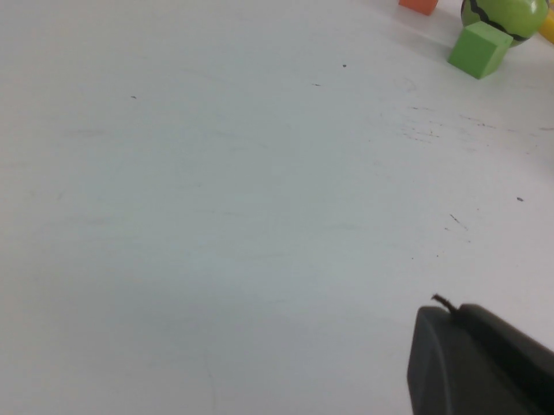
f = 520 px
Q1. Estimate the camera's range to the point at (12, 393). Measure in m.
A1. 0.192

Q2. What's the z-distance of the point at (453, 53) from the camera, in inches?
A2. 19.0

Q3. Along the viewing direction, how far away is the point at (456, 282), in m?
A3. 0.289

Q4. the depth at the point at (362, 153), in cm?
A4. 35.6

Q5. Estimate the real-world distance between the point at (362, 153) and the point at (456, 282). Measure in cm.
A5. 11.0

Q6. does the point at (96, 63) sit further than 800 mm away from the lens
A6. No.

